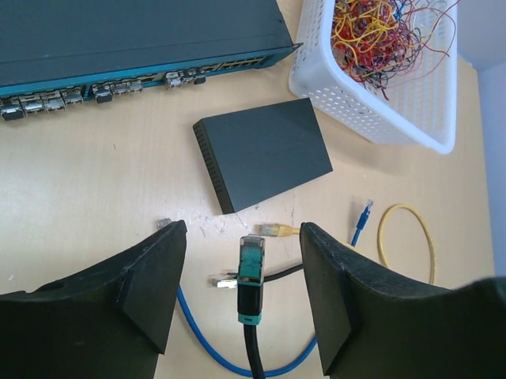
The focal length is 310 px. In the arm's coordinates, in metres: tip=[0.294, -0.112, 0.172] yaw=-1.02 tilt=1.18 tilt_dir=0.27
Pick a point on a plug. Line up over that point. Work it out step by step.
Plug: pixel (251, 264)
Where the gripper would land: (151, 242)
Offset right in the image ≈ 0.006 m
Offset up in the image ≈ -0.018 m
Image right, in the arm's axes = (cos(yaw), sin(yaw)) = (cos(-1.02), sin(-1.02)) = (0.523, -0.852)
Image up, in the arm's axes = (-sin(yaw), cos(yaw)) = (0.852, 0.523)
Move = offset right · image right + offset up · image up = 0.006 · (0.523, -0.852) + (-0.018) · (0.852, 0.523) = (-0.012, -0.015) m
Target = tip + move = (0.294, -0.112) + (-0.012, -0.015) = (0.282, -0.127) m
Distance to move = √((-0.012)² + (-0.015)²) = 0.019 m
Lined up before moving (within 0.02 m)? 0.019 < 0.02, so yes
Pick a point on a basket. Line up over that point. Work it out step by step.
Basket: pixel (356, 110)
Where the gripper would land: (151, 242)
Offset right in the image ≈ 0.219 m
Offset up in the image ≈ 0.162 m
Image right, in the arm's axes = (cos(yaw), sin(yaw)) = (cos(-1.02), sin(-1.02)) = (0.523, -0.852)
Image up, in the arm's axes = (-sin(yaw), cos(yaw)) = (0.852, 0.523)
Move = offset right · image right + offset up · image up = 0.219 · (0.523, -0.852) + 0.162 · (0.852, 0.523) = (0.253, -0.102) m
Target = tip + move = (0.294, -0.112) + (0.253, -0.102) = (0.547, -0.214) m
Distance to move = √(0.253² + (-0.102)²) = 0.273 m
Lined up before moving (within 0.02 m)? 0.273 ≥ 0.02, so no
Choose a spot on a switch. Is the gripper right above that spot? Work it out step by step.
Switch: pixel (269, 151)
Where the gripper would land: (151, 242)
Offset right in the image ≈ 0.114 m
Offset up in the image ≈ 0.101 m
Image right, in the arm's axes = (cos(yaw), sin(yaw)) = (cos(-1.02), sin(-1.02)) = (0.523, -0.852)
Image up, in the arm's axes = (-sin(yaw), cos(yaw)) = (0.852, 0.523)
Move = offset right · image right + offset up · image up = 0.114 · (0.523, -0.852) + 0.101 · (0.852, 0.523) = (0.146, -0.044) m
Target = tip + move = (0.294, -0.112) + (0.146, -0.044) = (0.440, -0.156) m
Distance to move = √(0.146² + (-0.044)²) = 0.152 m
Lined up (within 0.02 m)? 0.152 ≥ 0.02, so no
